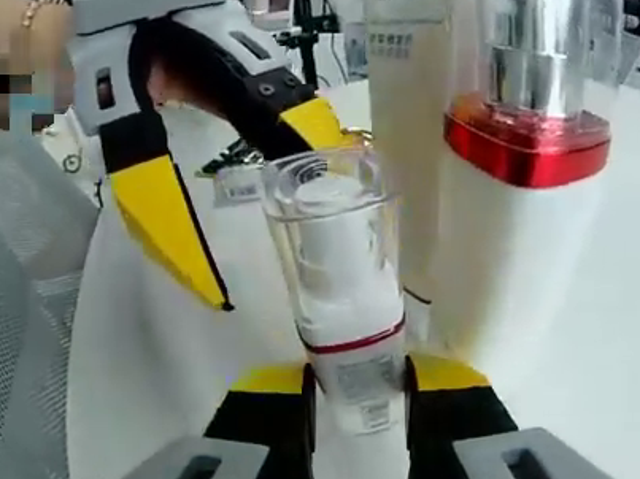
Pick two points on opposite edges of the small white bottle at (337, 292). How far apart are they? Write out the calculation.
Physical size ≈ 2.7 cm
Edge pixels: (292, 304), (398, 276)
Apparent size = √((398 - 292)² + (304 - 276)²) = 110 px
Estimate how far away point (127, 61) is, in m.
0.099
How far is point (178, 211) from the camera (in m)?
0.084
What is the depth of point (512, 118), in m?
0.065
